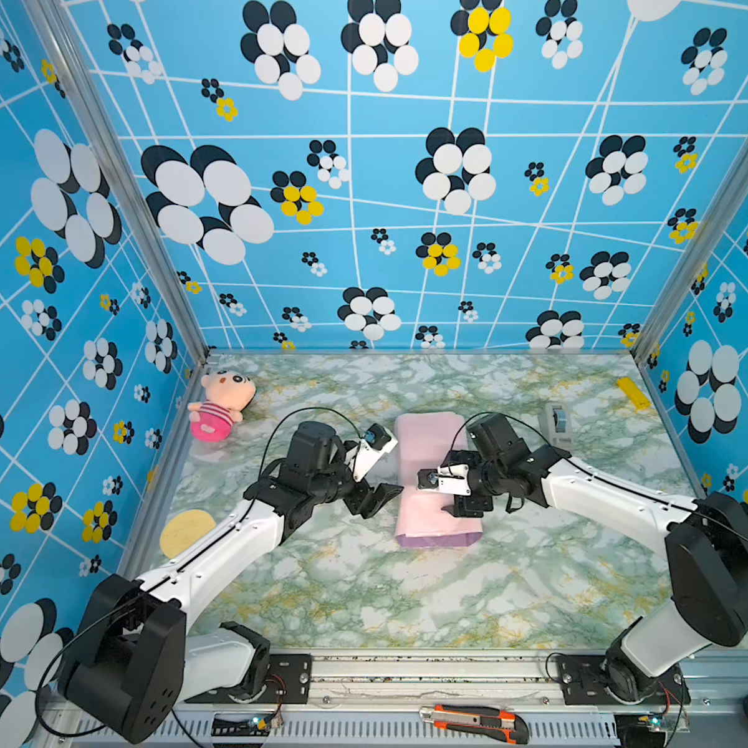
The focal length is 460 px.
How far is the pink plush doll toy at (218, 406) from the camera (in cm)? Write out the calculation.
True size ≈ 17.6 cm
Edge pixels: (201, 441), (236, 370)
Size in the image = √((236 - 201)² + (441 - 370)²) = 79 px
Distance = focal length × true size / size in the image = 460 × 17.6 / 79 = 102.5 cm
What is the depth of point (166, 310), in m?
1.106
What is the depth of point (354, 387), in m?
1.160
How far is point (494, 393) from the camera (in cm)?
114.4
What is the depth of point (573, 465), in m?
0.614
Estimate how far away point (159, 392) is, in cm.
108.2
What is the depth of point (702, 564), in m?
0.442
